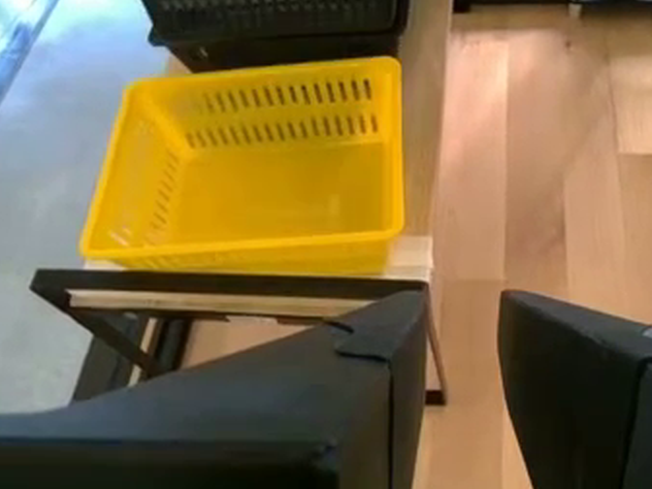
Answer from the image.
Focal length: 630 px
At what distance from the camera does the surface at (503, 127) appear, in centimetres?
55.4 centimetres

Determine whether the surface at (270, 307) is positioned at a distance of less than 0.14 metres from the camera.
no

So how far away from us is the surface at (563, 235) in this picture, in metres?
0.488 metres

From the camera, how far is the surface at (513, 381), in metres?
0.092 metres

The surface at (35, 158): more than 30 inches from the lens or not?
yes

